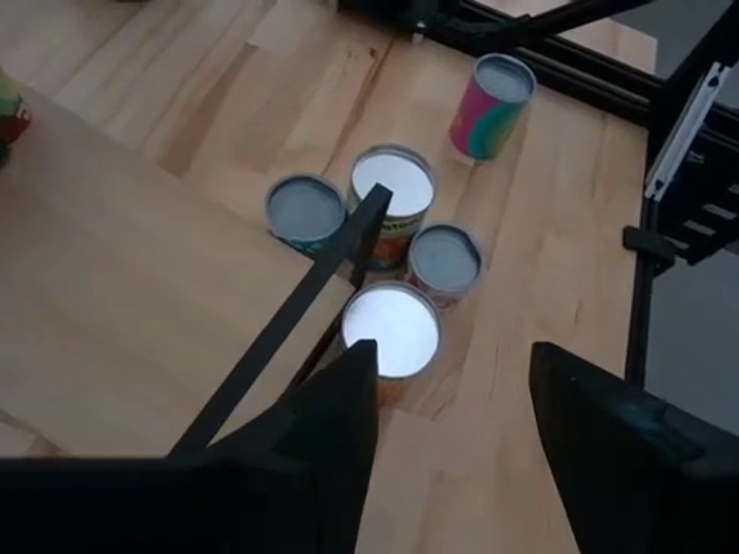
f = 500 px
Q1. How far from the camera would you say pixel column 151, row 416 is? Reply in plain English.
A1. Pixel column 151, row 416 lies at roughly 13.4 inches from the camera.

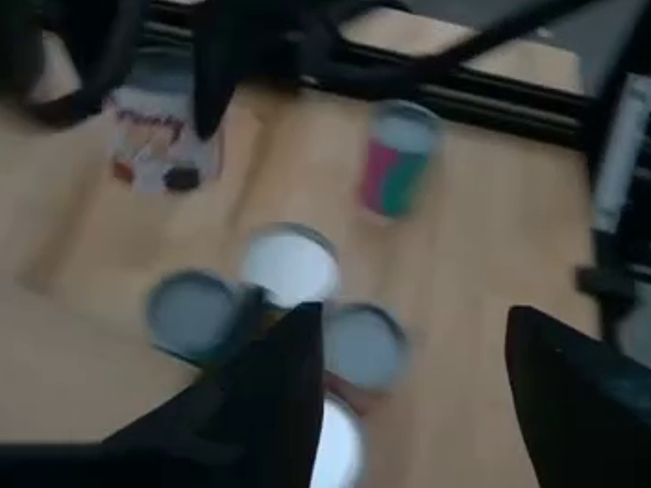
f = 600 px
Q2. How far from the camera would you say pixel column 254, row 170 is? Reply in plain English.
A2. Pixel column 254, row 170 lies at roughly 23.0 inches from the camera.

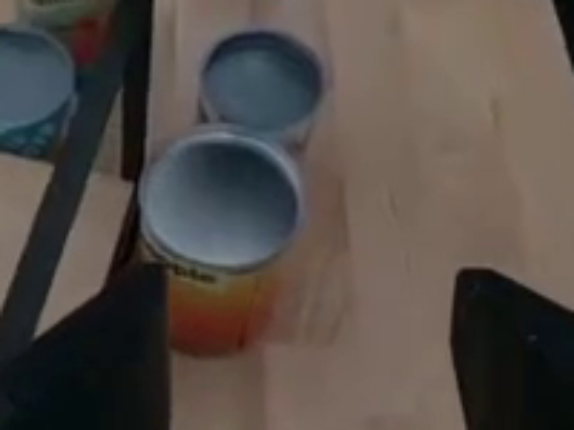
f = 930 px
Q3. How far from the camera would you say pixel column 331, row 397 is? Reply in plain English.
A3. Pixel column 331, row 397 lies at roughly 17.7 inches from the camera.

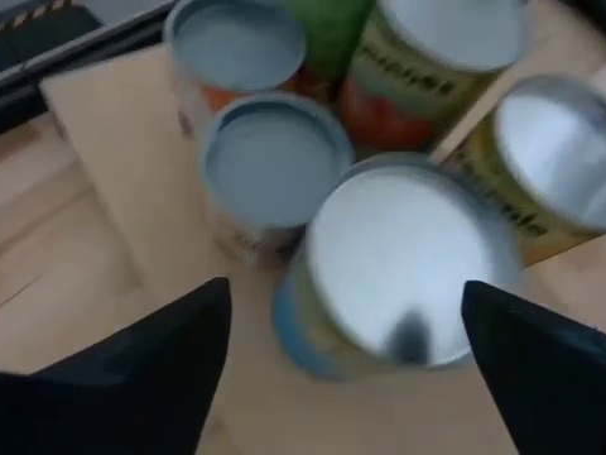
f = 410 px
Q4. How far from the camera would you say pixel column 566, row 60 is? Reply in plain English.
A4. Pixel column 566, row 60 lies at roughly 15.6 inches from the camera.

